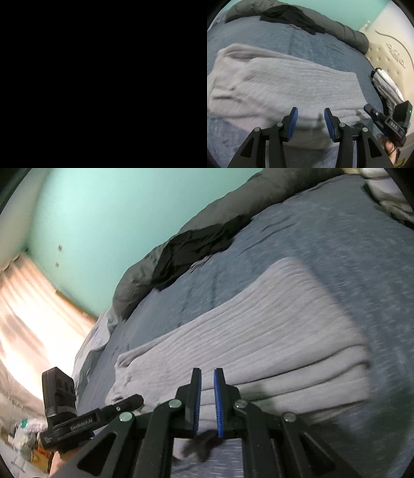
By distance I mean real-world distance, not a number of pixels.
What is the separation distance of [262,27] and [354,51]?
2.779ft

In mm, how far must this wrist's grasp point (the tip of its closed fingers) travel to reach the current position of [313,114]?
43

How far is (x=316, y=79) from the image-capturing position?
220 mm

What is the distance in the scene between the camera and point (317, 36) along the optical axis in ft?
1.58

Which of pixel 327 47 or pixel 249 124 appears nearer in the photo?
pixel 249 124

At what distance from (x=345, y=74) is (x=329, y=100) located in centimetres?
15.5

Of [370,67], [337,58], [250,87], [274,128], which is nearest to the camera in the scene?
[274,128]

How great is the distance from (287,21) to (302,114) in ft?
1.90

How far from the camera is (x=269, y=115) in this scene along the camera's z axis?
128 mm

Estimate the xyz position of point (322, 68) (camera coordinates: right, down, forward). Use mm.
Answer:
(40, -68, 255)

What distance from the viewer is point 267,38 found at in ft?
0.79

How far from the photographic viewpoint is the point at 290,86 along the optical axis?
6.96 inches

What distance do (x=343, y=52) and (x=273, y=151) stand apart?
0.63m

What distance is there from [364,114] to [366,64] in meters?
0.70

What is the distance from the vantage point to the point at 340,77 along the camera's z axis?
10.79 inches

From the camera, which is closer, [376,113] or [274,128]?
[274,128]

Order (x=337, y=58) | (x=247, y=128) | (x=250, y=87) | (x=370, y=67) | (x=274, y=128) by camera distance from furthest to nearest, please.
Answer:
(x=370, y=67) > (x=337, y=58) > (x=250, y=87) > (x=247, y=128) > (x=274, y=128)

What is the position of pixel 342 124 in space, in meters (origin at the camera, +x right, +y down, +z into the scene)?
(0.034, 0.037, 0.076)

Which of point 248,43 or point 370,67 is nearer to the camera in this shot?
point 248,43

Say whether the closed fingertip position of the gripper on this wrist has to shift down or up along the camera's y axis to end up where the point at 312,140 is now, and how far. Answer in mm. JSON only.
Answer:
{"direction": "down", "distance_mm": 68}

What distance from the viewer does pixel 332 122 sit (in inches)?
3.25

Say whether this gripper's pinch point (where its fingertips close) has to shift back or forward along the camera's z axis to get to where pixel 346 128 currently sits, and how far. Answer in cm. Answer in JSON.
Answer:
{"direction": "back", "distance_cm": 6.2}

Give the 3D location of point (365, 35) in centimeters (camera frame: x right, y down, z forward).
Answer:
(80.3, -77.7, 77.2)

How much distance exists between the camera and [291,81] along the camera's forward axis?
18.4 cm

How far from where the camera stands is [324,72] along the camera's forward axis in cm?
24.9

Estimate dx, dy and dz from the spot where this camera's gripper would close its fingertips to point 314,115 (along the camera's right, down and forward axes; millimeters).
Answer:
(9, 23, 37)

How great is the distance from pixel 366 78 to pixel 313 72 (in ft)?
1.53
